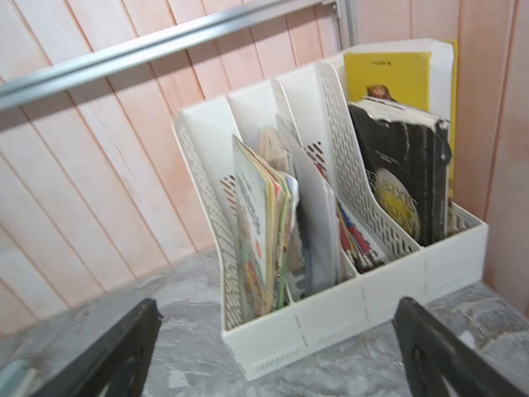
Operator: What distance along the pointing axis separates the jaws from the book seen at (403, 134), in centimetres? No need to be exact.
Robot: about 20 cm
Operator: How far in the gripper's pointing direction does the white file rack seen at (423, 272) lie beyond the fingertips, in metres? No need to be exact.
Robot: about 0.15 m
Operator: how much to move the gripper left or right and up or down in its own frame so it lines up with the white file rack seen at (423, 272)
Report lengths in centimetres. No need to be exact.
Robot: right: 16 cm / down: 14 cm
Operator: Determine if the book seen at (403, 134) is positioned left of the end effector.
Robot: no
